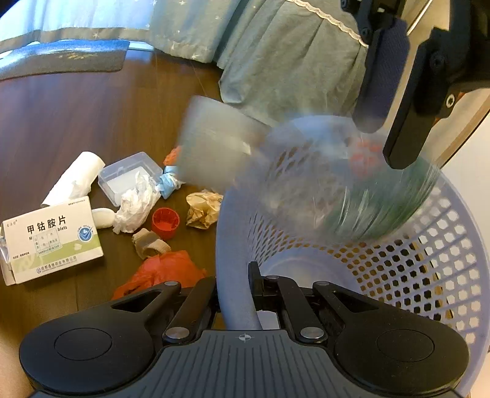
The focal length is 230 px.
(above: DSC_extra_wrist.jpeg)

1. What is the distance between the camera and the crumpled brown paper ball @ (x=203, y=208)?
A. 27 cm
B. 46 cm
A. 27 cm
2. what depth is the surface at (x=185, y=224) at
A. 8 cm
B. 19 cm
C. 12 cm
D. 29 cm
D. 29 cm
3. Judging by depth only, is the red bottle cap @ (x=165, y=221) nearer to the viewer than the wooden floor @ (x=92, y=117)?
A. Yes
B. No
A. Yes
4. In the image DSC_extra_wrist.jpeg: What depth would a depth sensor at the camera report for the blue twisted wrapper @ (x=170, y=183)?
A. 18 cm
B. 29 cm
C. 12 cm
B. 29 cm
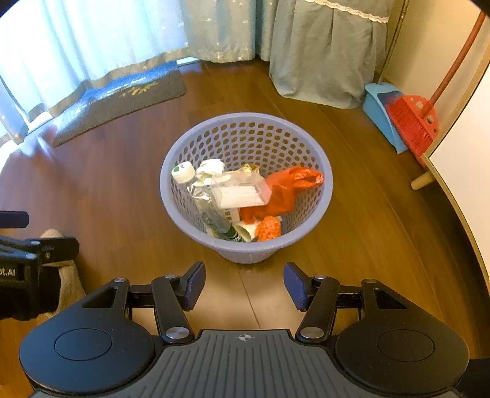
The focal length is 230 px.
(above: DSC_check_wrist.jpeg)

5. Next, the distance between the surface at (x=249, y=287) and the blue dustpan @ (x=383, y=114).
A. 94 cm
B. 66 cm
B. 66 cm
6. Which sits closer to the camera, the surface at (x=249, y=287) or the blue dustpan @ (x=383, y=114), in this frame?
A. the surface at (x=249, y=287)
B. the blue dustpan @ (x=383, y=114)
A. the surface at (x=249, y=287)
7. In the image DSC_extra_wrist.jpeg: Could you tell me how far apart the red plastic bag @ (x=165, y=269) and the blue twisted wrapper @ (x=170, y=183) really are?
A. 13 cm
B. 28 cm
A. 13 cm
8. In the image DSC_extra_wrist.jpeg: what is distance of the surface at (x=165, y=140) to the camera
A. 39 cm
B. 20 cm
A. 39 cm
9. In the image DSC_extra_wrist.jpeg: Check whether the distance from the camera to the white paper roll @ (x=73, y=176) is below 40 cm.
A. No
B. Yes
B. Yes
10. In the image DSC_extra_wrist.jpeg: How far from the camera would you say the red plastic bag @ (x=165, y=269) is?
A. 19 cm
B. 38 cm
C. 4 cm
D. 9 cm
A. 19 cm
